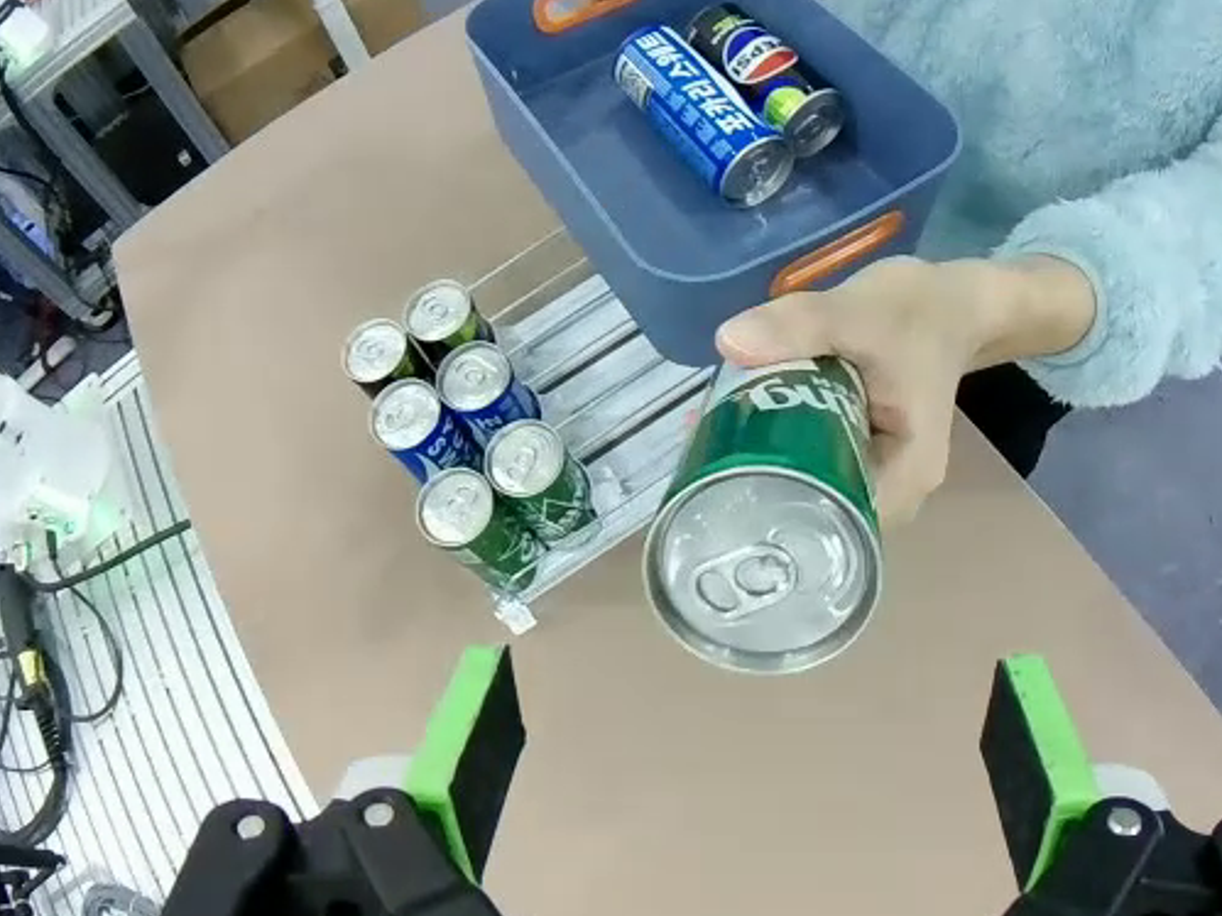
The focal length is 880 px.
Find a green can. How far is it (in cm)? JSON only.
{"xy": [464, 520], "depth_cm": 52.7}
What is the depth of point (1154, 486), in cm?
158.0
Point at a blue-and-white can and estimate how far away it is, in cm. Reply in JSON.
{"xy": [686, 99], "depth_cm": 49.3}
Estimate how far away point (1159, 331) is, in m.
0.37
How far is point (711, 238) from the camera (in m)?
0.50
